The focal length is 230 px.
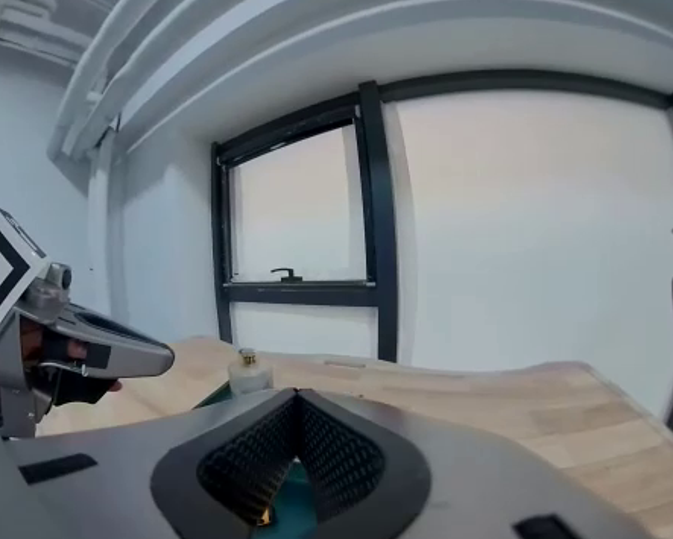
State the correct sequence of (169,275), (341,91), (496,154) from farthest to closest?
(169,275), (341,91), (496,154)

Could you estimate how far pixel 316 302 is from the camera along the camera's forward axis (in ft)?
3.151

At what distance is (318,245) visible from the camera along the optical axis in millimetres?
982

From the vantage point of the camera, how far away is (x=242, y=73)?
2.359 feet

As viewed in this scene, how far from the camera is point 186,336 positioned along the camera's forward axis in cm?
92.2

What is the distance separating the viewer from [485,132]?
73.9 cm

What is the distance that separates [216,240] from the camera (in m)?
1.076

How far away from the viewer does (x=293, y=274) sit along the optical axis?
3.378 feet

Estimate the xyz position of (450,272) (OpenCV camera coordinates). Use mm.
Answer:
(424, 10, 825)

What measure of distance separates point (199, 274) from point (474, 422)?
3.811 feet

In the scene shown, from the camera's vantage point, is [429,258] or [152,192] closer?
[429,258]

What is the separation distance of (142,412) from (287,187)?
976mm

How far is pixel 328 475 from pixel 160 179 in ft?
4.379

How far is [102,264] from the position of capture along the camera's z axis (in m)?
0.916

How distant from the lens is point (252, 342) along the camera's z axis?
1.107m

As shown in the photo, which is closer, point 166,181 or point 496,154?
point 496,154

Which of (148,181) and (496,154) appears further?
(148,181)

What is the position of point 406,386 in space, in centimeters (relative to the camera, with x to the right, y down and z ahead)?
(16.0, 25.7, 47.5)

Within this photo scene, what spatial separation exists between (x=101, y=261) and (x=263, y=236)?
993mm

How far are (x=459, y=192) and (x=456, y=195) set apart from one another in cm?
1.6

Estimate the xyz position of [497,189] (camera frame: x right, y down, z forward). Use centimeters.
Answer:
(59.4, -29.1, 74.7)

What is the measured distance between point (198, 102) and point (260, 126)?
321mm

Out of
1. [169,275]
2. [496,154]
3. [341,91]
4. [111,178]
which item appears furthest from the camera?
[111,178]
